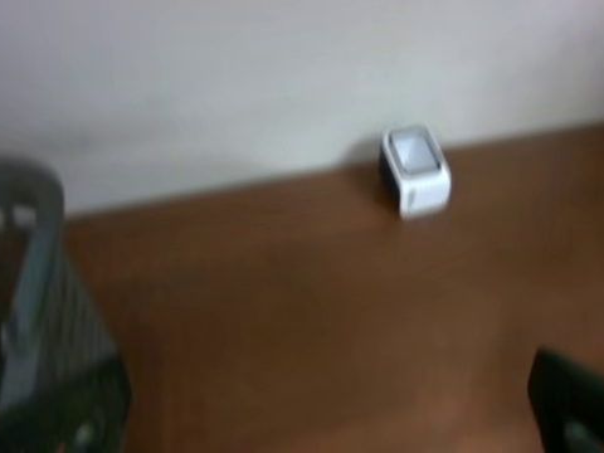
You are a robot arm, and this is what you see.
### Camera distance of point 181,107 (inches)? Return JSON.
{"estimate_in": 23.3}

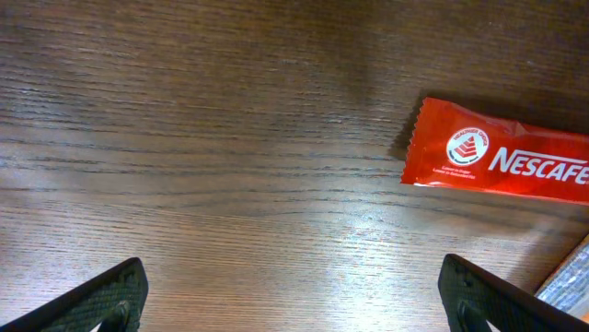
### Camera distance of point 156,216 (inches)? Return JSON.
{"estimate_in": 5.0}

